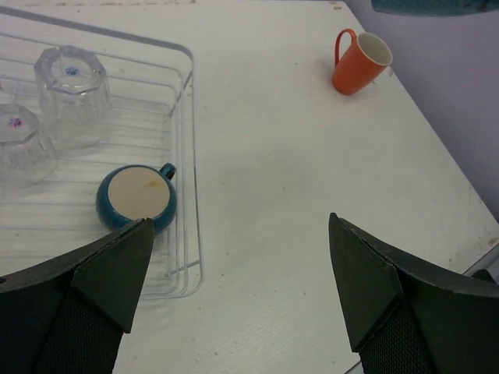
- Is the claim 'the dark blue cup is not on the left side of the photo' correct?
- no
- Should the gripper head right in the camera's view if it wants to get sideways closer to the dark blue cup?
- no
